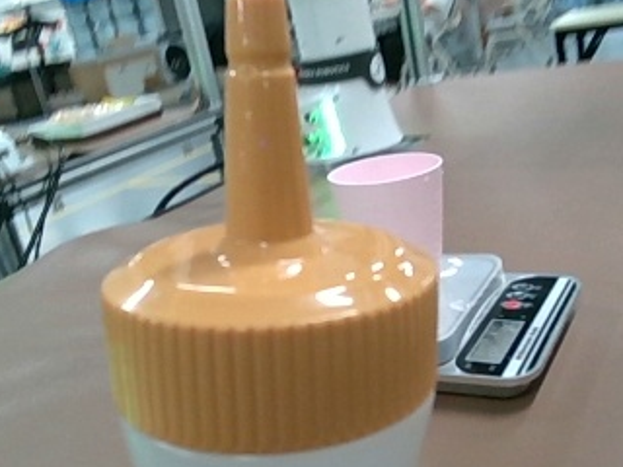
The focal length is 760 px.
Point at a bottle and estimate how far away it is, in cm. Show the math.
Pixel: (279, 444)
Endpoints: (109, 361), (435, 361)
Size in pixels = 435 − 109 = 326 px
Actual size ≈ 4.4 cm
Depth = focal length × actual size / size in pixels = 760 × 4.4 / 326 = 10.3 cm
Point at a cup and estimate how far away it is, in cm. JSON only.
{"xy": [386, 199], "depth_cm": 46.5}
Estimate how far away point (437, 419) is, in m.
0.429
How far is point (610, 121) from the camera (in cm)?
103.2
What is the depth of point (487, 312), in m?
0.499
